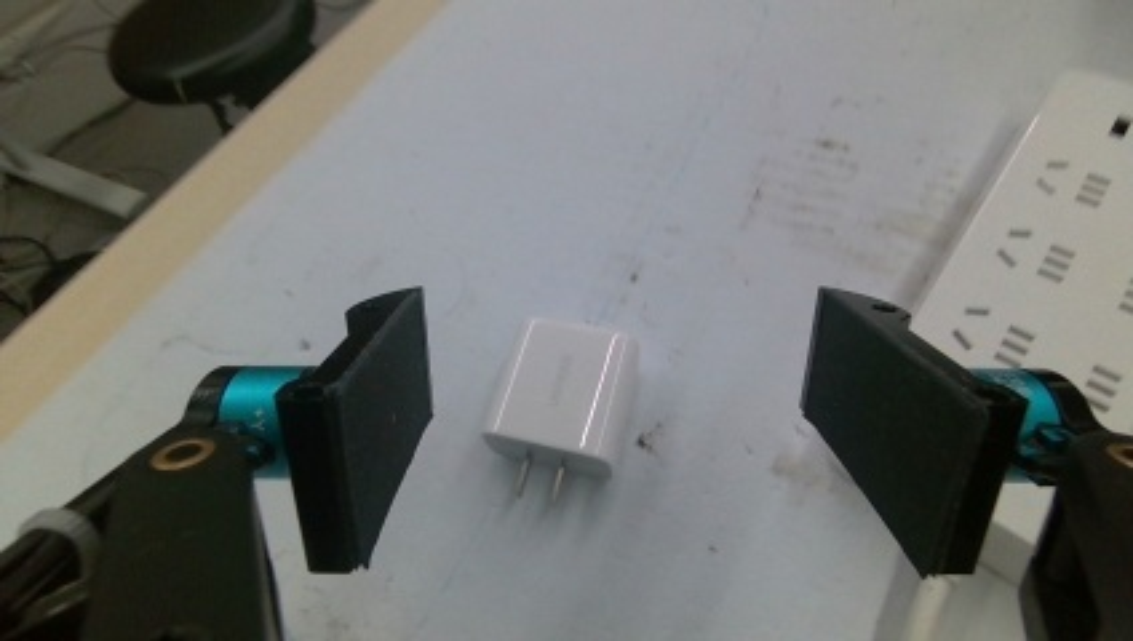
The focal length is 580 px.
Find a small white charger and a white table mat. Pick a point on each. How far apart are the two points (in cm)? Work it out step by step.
Small white charger: pixel (562, 399), depth: about 20.1 cm
White table mat: pixel (696, 161), depth: about 29.0 cm
Offset in the image plane: about 12.6 cm
Depth offset = 29.0 - 20.1 = 8.9 cm
Total distance = sqrt(offset in the image plane^2 + depth offset^2) = sqrt(12.6^2 + 8.9^2) = 15.4 cm
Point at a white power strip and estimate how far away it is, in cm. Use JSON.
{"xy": [1056, 255], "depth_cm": 20.7}
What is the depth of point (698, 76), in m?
0.32
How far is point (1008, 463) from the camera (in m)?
0.07
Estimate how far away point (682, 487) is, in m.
0.21
